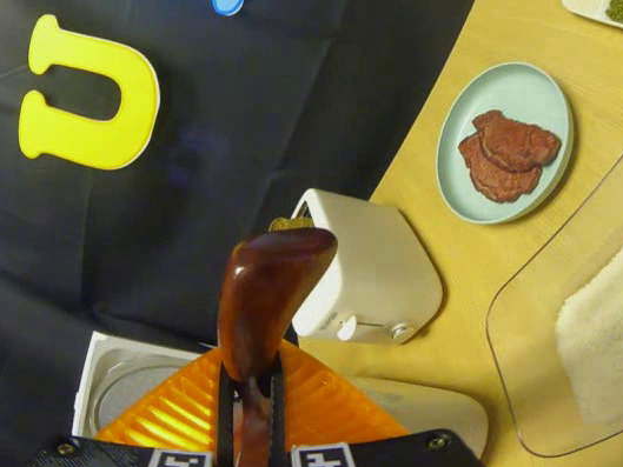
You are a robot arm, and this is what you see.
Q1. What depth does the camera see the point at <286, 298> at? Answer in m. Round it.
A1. The depth is 0.10m.

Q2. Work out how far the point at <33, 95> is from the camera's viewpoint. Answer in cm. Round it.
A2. Roughly 55cm from the viewpoint.

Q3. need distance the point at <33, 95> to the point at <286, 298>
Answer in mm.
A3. Roughly 766mm.

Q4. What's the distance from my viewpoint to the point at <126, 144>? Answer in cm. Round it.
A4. About 65cm.

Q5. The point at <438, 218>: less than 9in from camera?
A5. no

